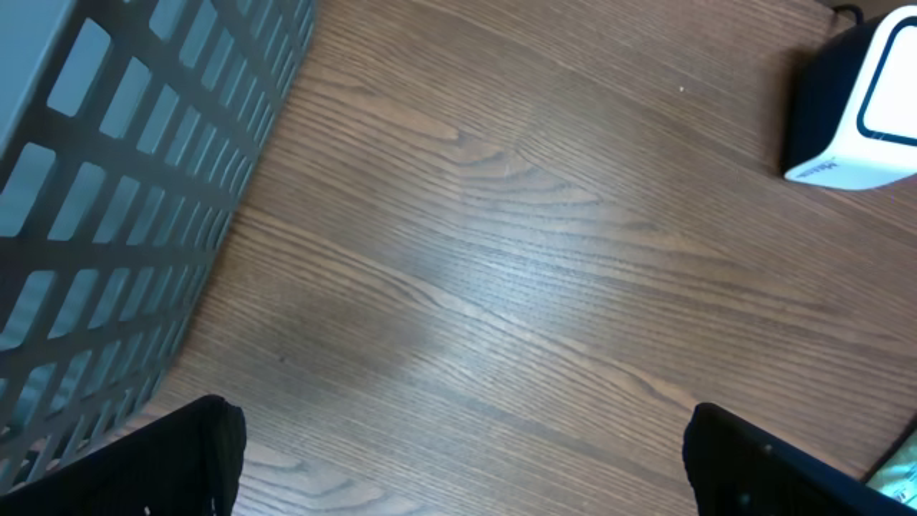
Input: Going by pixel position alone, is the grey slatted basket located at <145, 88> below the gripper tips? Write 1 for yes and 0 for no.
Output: 0
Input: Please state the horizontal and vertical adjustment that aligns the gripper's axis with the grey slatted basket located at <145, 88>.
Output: left 11.0 centimetres, up 5.5 centimetres
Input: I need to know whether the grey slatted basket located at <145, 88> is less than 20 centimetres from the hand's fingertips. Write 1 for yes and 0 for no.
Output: 1
